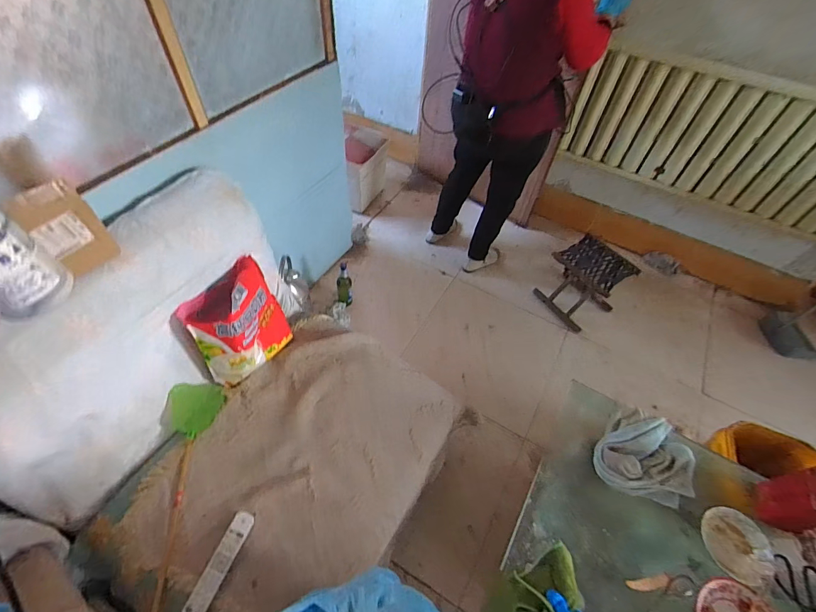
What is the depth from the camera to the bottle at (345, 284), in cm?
170.3
